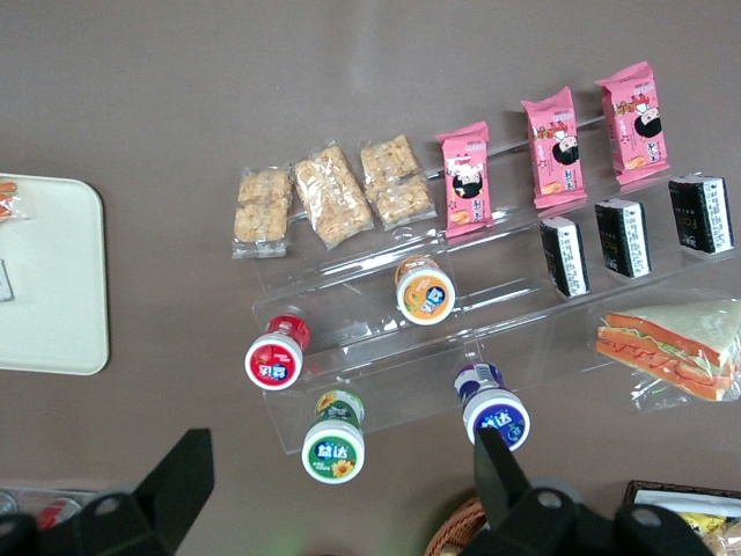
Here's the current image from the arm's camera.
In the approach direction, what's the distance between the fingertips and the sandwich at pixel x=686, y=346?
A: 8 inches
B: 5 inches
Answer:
A
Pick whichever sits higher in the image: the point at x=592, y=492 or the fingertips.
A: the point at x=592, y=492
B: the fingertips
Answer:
B
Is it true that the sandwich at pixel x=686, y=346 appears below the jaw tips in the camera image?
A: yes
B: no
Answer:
B
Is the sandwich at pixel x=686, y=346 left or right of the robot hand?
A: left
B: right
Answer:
B
